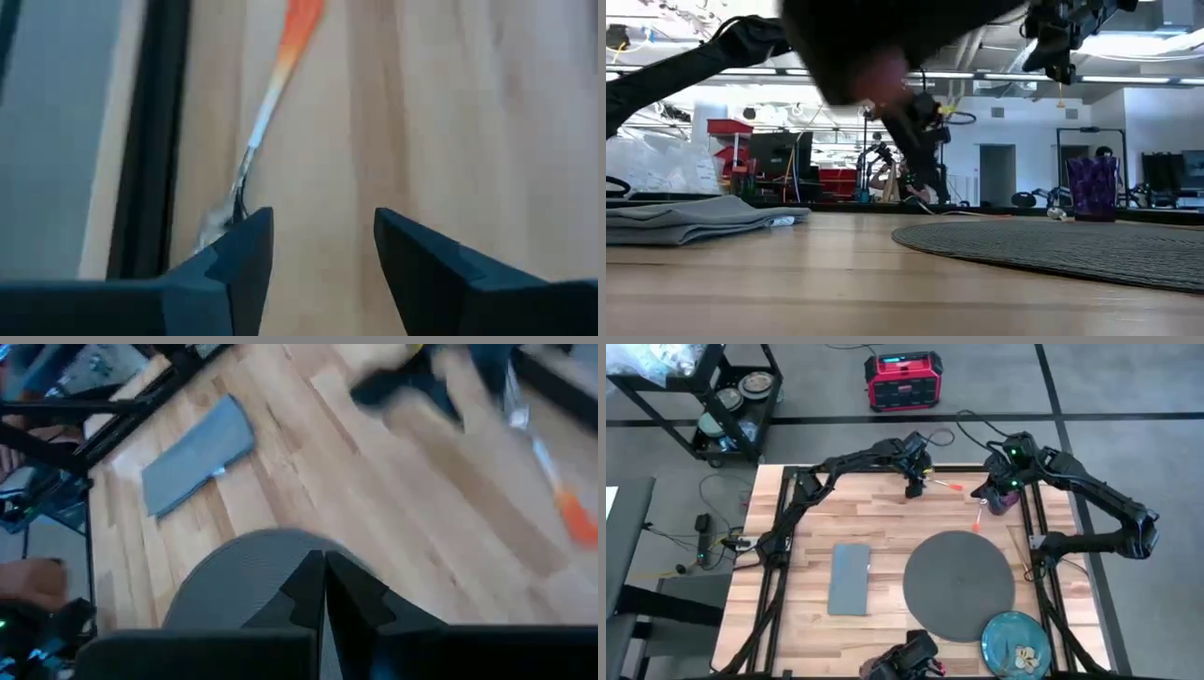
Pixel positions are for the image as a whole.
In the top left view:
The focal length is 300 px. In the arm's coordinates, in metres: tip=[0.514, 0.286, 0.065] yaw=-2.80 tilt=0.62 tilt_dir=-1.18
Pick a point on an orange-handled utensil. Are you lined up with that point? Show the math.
Orange-handled utensil: pixel (279, 65)
Going straight down, the gripper lands at: (324, 233)
Error right in the image ≈ -0.025 m
Error up in the image ≈ 0.100 m
Image right, in the arm's axes = (cos(yaw), sin(yaw)) = (cos(-2.80), sin(-2.80)) = (-0.942, -0.335)
Image up, in the arm's axes = (-sin(yaw), cos(yaw)) = (0.335, -0.942)
Move = error right × image right + error up × image up = -0.025 × (-0.942, -0.335) + 0.100 × (0.335, -0.942) = (0.057, -0.086) m
Target = tip + move = (0.514, 0.286) + (0.057, -0.086) = (0.571, 0.200) m
Length of the move = √(0.057² + (-0.086)²) = 0.103 m
Lined up (within 0.02 m)? 0.103 ≥ 0.02, so no
